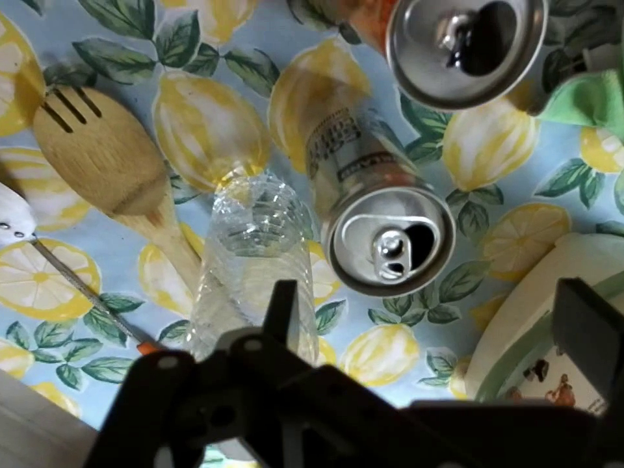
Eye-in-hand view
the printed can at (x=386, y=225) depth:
19.3 cm.
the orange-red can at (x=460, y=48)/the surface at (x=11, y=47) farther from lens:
The surface at (x=11, y=47).
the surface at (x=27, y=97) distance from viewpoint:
30.3 cm.
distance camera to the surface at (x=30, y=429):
155.5 cm.
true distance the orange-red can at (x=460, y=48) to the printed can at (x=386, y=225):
7.1 cm.
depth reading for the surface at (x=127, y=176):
33.0 cm.
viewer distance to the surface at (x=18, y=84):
29.9 cm.
